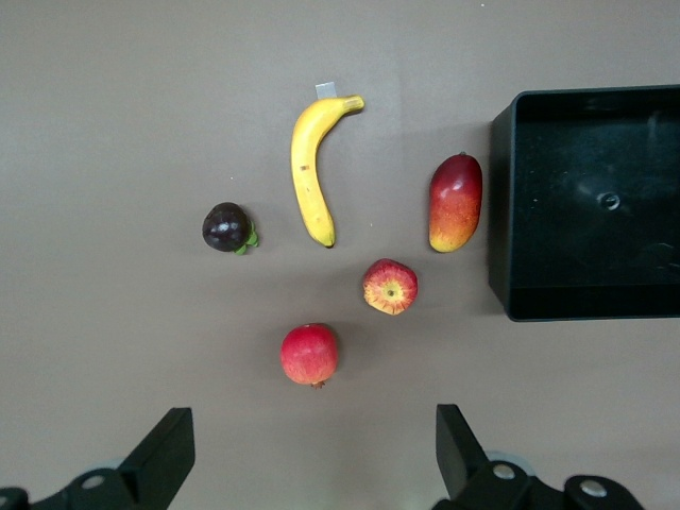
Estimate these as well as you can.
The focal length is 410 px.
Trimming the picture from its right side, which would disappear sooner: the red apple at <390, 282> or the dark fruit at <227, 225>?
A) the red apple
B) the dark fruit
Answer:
A
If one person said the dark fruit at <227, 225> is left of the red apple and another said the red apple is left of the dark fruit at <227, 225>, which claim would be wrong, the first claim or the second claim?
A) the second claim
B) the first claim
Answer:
A
